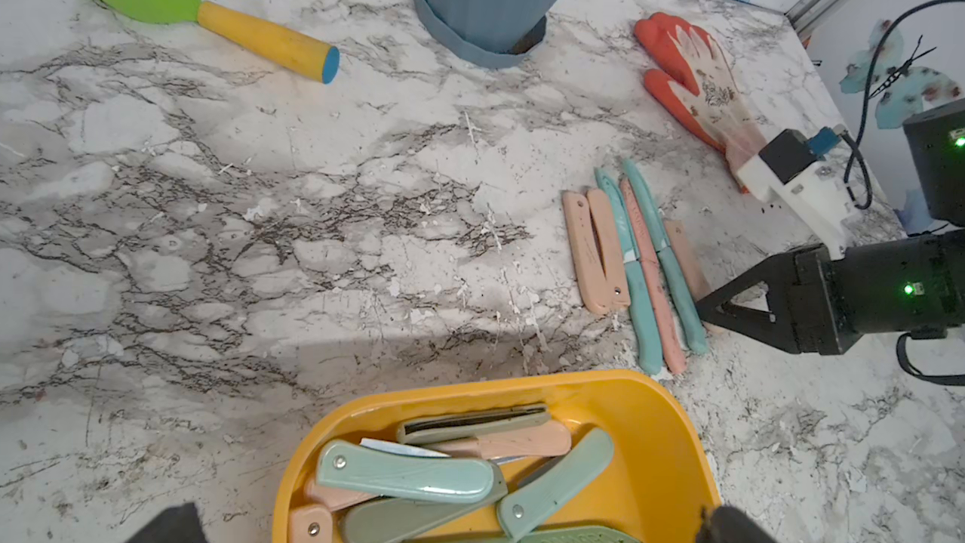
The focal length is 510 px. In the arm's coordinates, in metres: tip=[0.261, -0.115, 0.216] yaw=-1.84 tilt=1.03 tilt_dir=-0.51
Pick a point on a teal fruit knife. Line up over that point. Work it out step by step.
Teal fruit knife: at (683, 299)
Going straight down, the gripper lands at: (298, 538)
Offset right in the picture ≈ 0.296 m
Offset up in the picture ≈ 0.167 m
Picture right, in the arm's axes = (cos(yaw), sin(yaw)) = (cos(-1.84), sin(-1.84)) = (-0.266, -0.964)
Picture up, in the arm's axes = (-sin(yaw), cos(yaw)) = (0.964, -0.266)
Move = offset right × picture right + offset up × picture up = 0.296 × (-0.266, -0.964) + 0.167 × (0.964, -0.266) = (0.082, -0.330) m
New position = tip + move = (0.261, -0.115) + (0.082, -0.330) = (0.343, -0.445) m
Distance to move = √(0.082² + (-0.330)²) = 0.340 m
Lined up before moving (within 0.02 m)? 0.340 ≥ 0.02, so no
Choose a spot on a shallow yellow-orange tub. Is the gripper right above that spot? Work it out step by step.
Shallow yellow-orange tub: at (653, 491)
Going straight down, the gripper lands at: (298, 538)
Offset right in the picture ≈ 0.220 m
Offset up in the picture ≈ 0.026 m
Picture right, in the arm's axes = (cos(yaw), sin(yaw)) = (cos(-1.84), sin(-1.84)) = (-0.266, -0.964)
Picture up, in the arm's axes = (-sin(yaw), cos(yaw)) = (0.964, -0.266)
Move = offset right × picture right + offset up × picture up = 0.220 × (-0.266, -0.964) + 0.026 × (0.964, -0.266) = (-0.033, -0.219) m
New position = tip + move = (0.261, -0.115) + (-0.033, -0.219) = (0.228, -0.334) m
Distance to move = √((-0.033)² + (-0.219)²) = 0.221 m
Lined up (within 0.02 m)? 0.221 ≥ 0.02, so no
